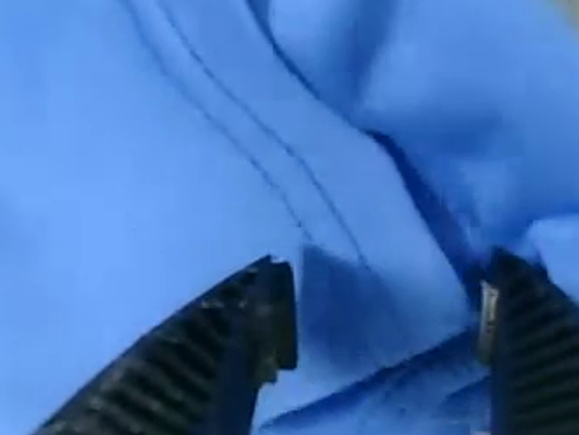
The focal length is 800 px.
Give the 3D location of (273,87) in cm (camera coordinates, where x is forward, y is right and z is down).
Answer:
(11.8, -0.2, -1.9)

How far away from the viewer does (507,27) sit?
0.100 m

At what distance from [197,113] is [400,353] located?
0.170 feet

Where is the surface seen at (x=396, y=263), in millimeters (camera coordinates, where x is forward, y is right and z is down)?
(126, 17, 7)

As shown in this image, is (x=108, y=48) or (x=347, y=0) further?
(x=108, y=48)

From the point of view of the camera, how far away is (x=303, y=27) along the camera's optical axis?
107mm

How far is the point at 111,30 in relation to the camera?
0.125 meters

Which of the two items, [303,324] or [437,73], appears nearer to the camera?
[437,73]

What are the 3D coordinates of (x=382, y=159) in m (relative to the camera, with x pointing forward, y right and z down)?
(0.120, 0.014, -0.009)

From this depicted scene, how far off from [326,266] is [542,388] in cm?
4.4

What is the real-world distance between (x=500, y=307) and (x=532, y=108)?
29mm

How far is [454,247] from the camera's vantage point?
4.89 inches

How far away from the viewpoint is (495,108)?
106 mm

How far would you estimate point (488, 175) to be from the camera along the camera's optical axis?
0.115 m

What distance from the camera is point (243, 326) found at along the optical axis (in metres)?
0.116

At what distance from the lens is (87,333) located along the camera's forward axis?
15.2 centimetres

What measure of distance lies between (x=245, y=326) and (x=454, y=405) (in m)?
0.045

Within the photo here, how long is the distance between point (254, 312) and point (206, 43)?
0.040m

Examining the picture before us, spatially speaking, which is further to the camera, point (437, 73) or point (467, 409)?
point (467, 409)

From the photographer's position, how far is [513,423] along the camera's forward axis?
9.2 centimetres

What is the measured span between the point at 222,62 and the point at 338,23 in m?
0.021
